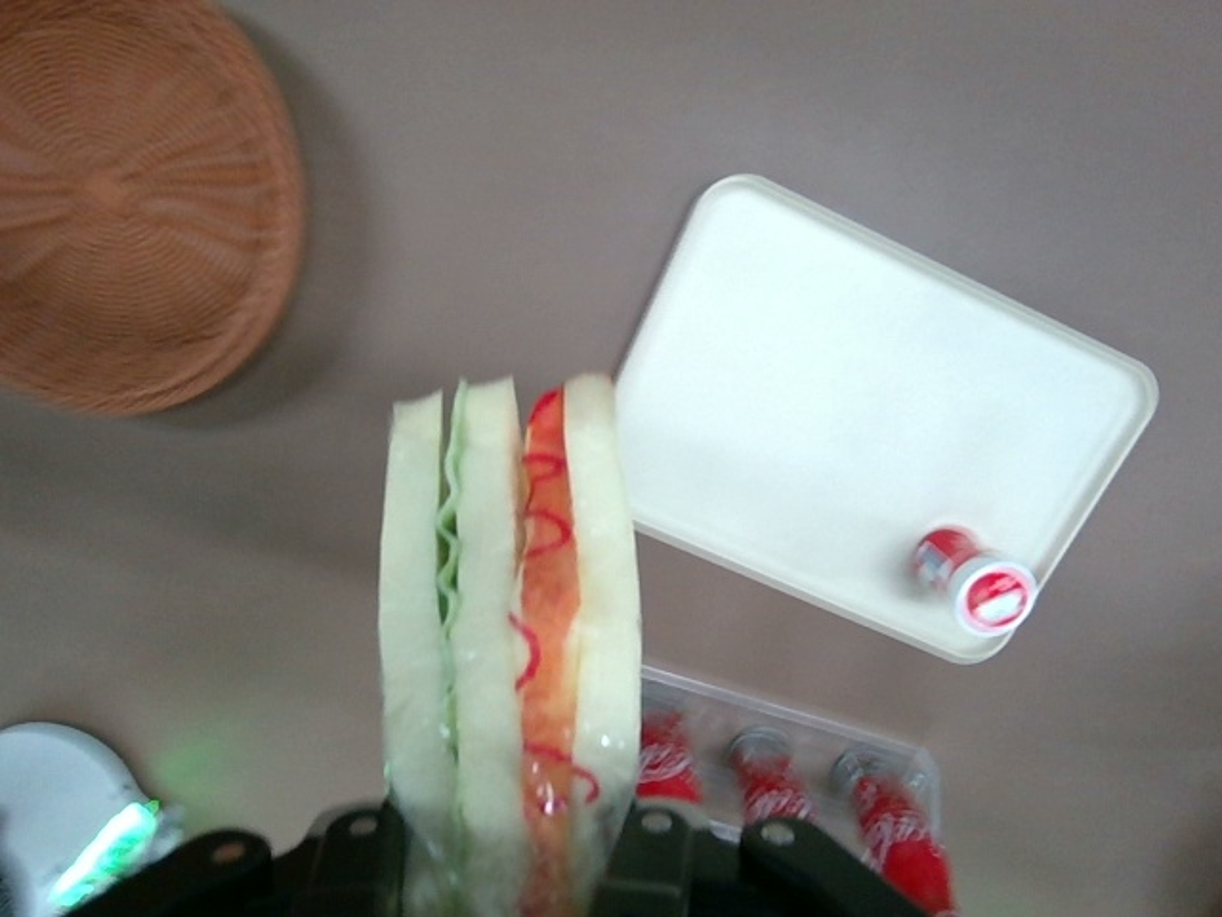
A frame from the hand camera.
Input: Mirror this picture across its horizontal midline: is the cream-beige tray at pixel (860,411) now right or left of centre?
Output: right
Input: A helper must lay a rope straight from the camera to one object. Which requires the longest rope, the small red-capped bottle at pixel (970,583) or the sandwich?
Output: the small red-capped bottle
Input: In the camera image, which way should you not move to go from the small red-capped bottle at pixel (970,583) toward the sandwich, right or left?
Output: right
